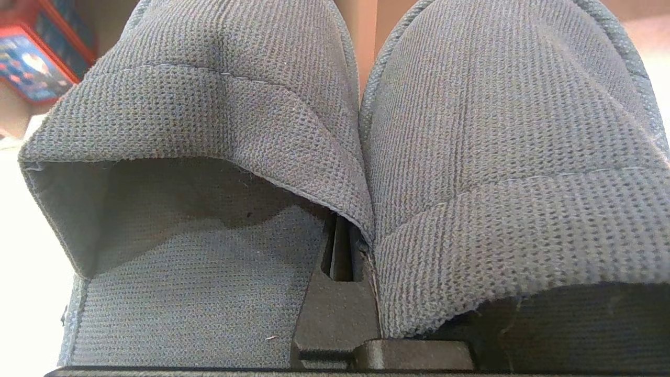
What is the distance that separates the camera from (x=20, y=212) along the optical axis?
2.541 ft

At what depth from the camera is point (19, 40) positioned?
2.203ft

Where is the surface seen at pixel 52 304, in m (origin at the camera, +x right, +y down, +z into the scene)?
(-0.584, 0.236, 0.683)

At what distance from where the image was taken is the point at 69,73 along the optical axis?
2.490 feet

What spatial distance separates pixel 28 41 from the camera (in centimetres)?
67.7

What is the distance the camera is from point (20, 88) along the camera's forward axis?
2.494 feet

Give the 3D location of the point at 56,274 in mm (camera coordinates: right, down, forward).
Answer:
(-596, 181, 709)

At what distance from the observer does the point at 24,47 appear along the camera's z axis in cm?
68.5

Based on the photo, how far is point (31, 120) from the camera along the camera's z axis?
2.567 feet

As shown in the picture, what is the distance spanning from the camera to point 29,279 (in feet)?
2.322

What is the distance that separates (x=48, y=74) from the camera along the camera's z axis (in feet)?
2.433
